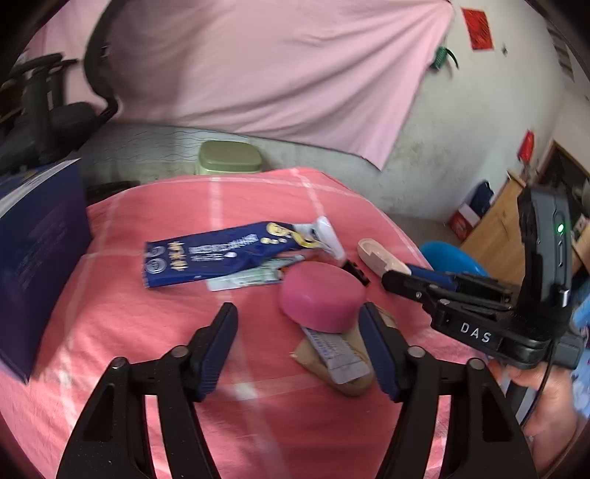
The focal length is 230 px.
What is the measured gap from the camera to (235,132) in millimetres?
831

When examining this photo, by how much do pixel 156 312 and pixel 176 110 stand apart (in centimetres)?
88.9

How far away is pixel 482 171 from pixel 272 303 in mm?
2300

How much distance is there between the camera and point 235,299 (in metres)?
0.14

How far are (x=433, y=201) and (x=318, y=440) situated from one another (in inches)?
75.49

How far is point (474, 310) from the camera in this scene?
0.325ft

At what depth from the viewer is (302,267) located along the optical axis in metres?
0.15

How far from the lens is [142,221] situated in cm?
15.9

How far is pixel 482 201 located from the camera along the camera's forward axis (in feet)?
5.21

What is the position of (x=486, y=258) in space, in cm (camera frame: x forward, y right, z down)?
(59.0, 67.0, 3.4)

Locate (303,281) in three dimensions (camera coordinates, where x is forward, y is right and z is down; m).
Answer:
(0.136, 0.004, 0.020)

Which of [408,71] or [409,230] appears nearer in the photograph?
[408,71]

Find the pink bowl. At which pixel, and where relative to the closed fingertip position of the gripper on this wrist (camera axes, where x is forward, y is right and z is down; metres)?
(321, 297), offset (-0.004, 0.015, -0.007)

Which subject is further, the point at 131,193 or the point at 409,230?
the point at 409,230

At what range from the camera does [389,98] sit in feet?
2.78

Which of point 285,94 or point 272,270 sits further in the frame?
point 285,94

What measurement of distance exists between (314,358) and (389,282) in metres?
0.09

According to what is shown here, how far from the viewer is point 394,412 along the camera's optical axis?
9.9 centimetres
